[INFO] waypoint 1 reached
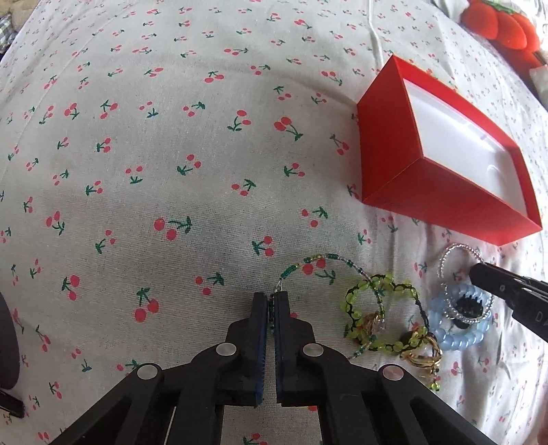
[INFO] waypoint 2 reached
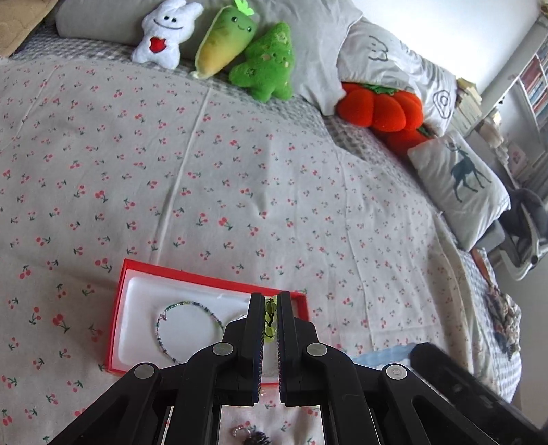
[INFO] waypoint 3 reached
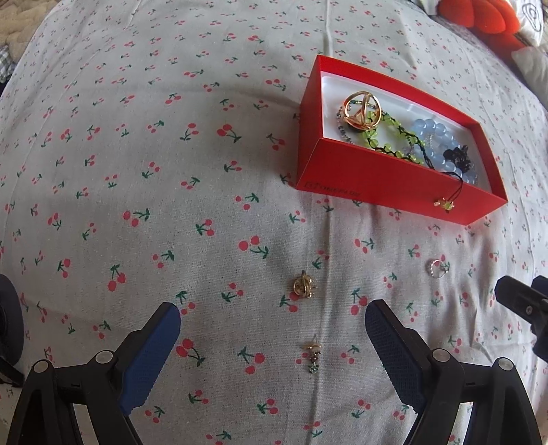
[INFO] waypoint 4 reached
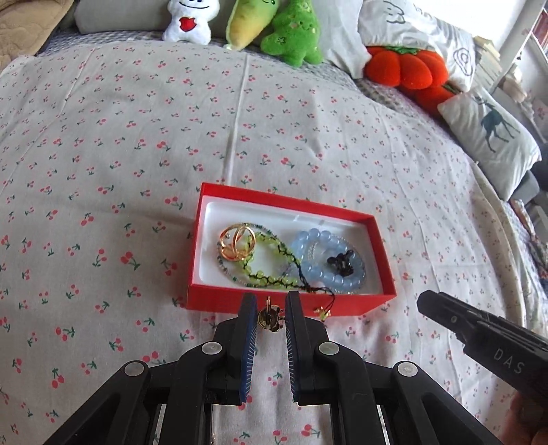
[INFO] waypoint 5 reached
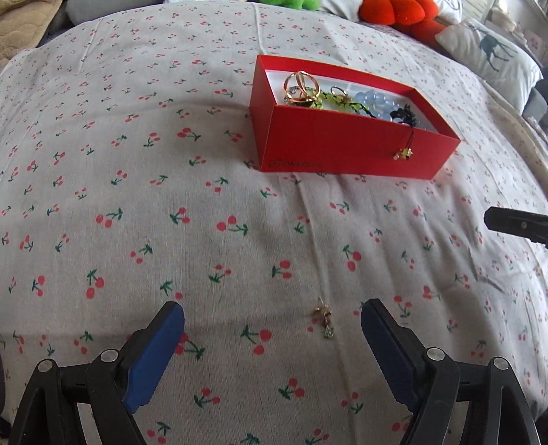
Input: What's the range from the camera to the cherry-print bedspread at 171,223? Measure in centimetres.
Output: 14.5
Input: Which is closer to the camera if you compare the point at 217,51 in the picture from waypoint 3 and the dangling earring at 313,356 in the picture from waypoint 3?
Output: dangling earring at 313,356 in the picture from waypoint 3
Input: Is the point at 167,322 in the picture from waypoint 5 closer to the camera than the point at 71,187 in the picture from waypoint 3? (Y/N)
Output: Y
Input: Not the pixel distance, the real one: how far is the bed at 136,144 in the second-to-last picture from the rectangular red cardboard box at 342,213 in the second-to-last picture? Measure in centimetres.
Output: 25.2
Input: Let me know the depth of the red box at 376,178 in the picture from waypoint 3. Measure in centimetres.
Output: 15.3
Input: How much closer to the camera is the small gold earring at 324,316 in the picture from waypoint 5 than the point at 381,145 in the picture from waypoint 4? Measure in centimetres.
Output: 30.4
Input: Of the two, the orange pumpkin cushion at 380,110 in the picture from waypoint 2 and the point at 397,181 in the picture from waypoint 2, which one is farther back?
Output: orange pumpkin cushion at 380,110 in the picture from waypoint 2
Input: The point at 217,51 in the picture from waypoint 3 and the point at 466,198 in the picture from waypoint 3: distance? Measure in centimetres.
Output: 27.1
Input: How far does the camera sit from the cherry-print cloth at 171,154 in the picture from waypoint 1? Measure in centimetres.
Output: 13.0
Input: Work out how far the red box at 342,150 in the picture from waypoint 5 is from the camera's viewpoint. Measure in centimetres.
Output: 17.5
